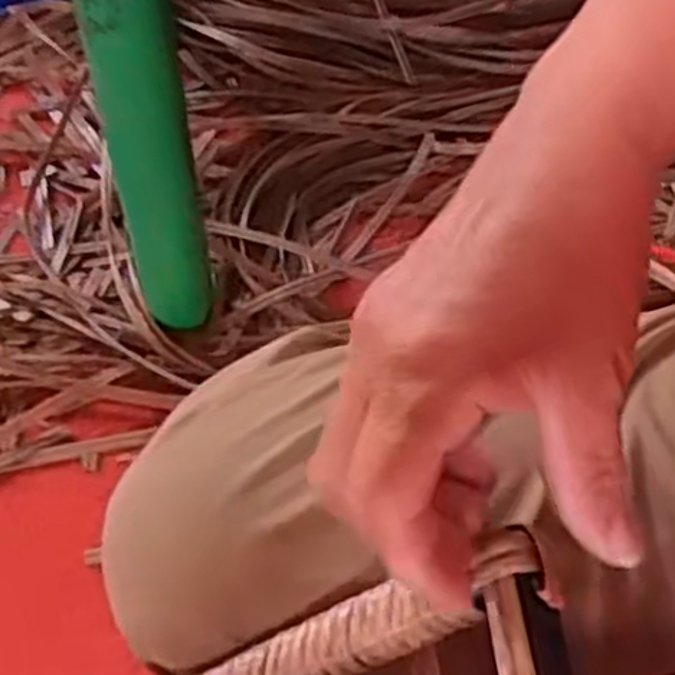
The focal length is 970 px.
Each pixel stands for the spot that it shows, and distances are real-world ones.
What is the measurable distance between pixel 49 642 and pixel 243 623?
0.45 meters

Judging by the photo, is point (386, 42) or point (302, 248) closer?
point (302, 248)

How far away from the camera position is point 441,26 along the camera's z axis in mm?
1115

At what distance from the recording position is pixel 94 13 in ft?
2.01

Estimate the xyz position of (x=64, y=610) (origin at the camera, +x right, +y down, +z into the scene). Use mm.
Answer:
(-193, 193, 767)

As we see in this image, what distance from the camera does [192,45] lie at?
3.789ft

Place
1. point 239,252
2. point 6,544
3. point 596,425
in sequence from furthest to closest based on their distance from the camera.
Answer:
point 239,252, point 6,544, point 596,425

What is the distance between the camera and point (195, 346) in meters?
0.87

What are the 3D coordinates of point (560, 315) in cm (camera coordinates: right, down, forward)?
(5.8, -0.6, 24.6)

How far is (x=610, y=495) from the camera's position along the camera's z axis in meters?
0.27

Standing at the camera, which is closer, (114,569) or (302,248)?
(114,569)

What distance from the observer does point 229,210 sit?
100.2cm

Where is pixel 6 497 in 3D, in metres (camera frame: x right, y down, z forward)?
(-0.254, 0.119, 0.821)

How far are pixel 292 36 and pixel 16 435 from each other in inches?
22.73

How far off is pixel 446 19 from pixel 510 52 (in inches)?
3.45

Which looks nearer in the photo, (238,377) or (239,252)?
(238,377)

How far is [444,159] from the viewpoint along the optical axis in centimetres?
103.8

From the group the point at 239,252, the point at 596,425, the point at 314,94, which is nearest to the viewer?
the point at 596,425

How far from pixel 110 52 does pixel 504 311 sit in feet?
1.58

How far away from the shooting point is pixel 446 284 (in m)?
0.25

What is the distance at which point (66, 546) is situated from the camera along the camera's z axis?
0.80 metres

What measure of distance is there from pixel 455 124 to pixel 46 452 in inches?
21.20

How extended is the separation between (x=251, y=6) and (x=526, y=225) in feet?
3.29
